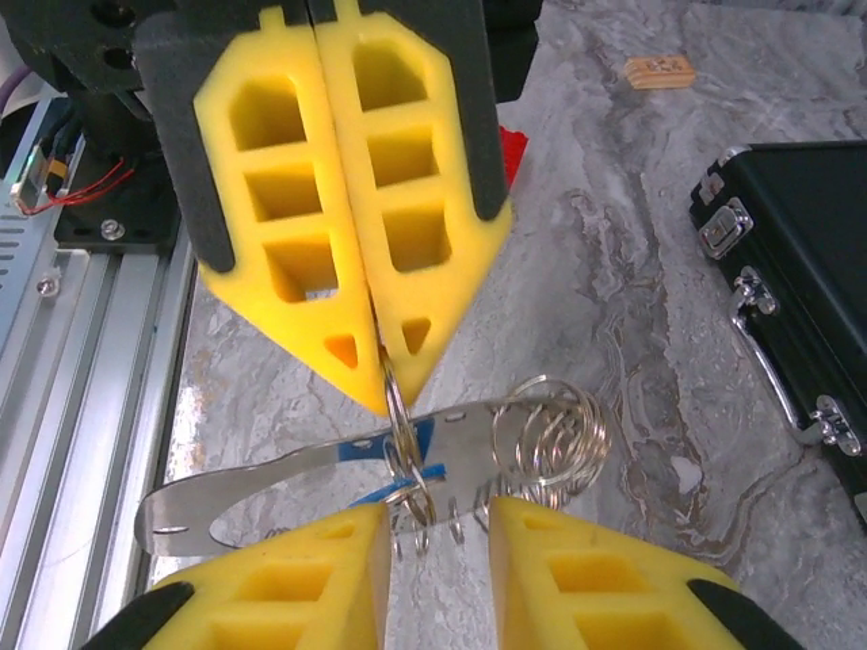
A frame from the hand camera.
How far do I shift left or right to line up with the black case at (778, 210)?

Right: 22.1 cm.

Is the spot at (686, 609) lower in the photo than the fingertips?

Yes.

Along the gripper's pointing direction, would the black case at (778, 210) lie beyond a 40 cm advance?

No.

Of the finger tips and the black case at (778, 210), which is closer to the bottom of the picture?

The finger tips.

